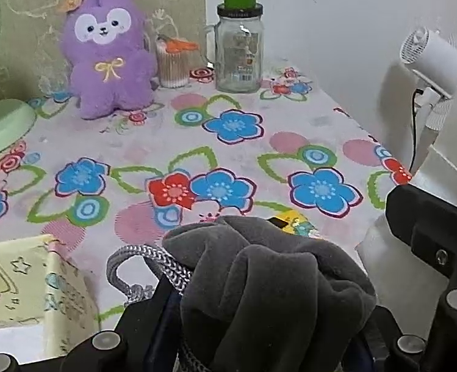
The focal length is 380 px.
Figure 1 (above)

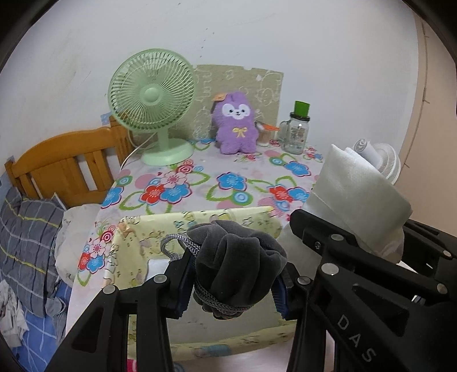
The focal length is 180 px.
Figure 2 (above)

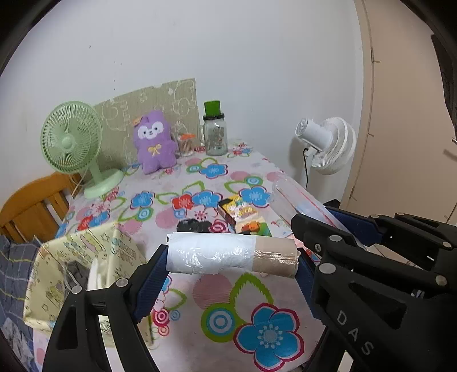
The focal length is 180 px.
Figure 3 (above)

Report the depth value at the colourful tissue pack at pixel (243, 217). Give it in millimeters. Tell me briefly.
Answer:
305 millimeters or so.
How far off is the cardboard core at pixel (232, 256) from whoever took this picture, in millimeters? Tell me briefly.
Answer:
102 millimeters or so.
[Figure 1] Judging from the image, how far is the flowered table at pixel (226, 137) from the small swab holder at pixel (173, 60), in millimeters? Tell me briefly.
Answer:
Roughly 193 millimeters in a straight line.
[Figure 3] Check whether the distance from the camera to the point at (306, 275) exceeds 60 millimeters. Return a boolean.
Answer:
True
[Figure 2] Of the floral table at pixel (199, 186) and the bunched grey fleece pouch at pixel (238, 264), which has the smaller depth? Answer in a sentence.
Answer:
The bunched grey fleece pouch sits closer.
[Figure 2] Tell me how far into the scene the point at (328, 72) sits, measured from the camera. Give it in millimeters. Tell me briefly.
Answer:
Maybe 544 millimeters.
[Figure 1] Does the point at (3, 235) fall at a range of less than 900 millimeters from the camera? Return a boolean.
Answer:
True
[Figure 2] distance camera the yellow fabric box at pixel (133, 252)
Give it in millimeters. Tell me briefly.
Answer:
190 millimeters, roughly.
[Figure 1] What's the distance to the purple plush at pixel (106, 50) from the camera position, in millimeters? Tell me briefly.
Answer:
Somewhere near 518 millimeters.
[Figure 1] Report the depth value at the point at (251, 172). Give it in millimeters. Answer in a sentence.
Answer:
It's 437 millimeters away.
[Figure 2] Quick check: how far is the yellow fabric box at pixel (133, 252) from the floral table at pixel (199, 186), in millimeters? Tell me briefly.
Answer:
Close to 243 millimeters.
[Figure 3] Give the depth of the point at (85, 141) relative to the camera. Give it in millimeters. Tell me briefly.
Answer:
Looks like 337 millimeters.
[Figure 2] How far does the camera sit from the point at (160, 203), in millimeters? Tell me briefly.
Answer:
357 millimeters or so.
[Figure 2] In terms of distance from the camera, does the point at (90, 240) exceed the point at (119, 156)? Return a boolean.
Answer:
False
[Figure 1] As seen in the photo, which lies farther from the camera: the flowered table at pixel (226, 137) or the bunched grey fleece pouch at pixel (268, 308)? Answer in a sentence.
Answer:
The flowered table is more distant.
